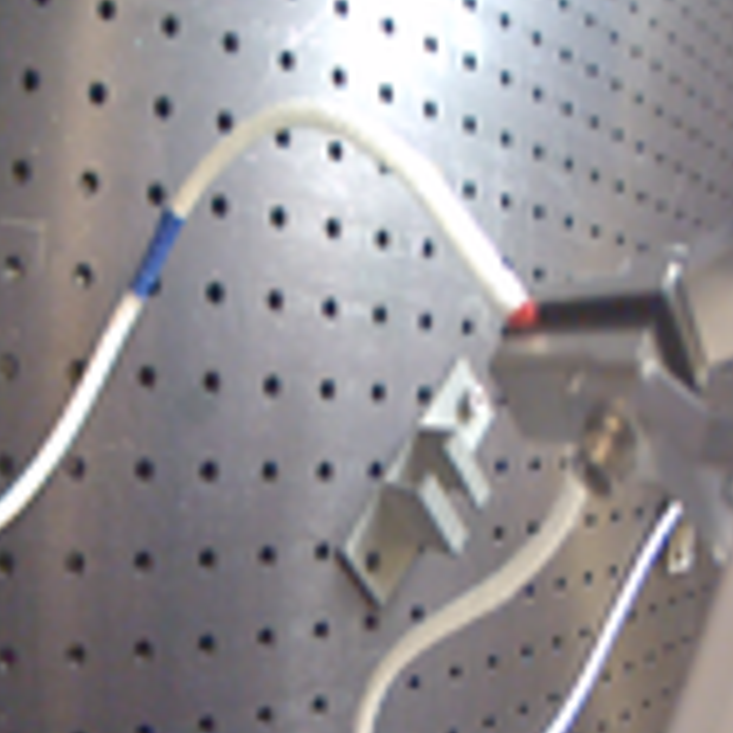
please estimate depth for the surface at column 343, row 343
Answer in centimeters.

27.4

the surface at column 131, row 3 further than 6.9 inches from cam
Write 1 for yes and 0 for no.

1

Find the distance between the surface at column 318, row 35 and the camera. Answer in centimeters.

26.7

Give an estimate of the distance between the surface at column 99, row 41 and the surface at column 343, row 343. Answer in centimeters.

13.0

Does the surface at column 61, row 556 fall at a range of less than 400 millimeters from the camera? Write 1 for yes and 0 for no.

1

